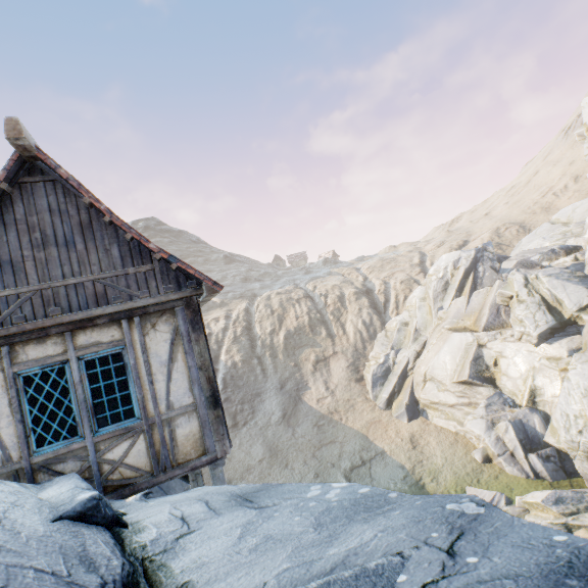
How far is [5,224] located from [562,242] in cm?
3586

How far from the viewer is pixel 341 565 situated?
2.79 meters

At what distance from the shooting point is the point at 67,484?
4.52 meters

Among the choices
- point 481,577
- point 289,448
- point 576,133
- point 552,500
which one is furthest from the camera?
point 576,133

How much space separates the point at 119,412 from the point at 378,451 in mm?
20495

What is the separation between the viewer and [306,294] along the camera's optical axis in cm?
4888

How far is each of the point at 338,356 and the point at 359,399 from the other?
6.78 metres

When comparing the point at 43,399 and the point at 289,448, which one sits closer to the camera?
the point at 43,399

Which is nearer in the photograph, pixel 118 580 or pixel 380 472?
pixel 118 580

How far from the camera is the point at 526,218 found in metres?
45.1

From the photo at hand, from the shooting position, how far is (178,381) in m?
5.97

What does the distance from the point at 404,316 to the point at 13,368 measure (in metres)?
33.7

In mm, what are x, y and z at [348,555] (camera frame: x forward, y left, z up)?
(2863, -462, -2219)

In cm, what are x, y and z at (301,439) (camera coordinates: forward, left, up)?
(2514, -57, -1099)

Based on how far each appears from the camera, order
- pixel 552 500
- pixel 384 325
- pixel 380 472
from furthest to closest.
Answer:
pixel 384 325 → pixel 380 472 → pixel 552 500

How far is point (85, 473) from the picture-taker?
536 cm

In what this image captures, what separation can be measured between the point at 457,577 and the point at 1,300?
6.60 meters

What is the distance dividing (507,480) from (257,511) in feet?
61.4

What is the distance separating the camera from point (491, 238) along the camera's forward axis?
43.2 meters

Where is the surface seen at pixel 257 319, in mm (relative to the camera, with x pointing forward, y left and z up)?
(44194, 4897, -3363)

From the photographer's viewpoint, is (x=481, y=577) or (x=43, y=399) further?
(x=43, y=399)

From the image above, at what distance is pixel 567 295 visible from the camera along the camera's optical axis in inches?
806

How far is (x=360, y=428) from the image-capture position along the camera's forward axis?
24.9 metres
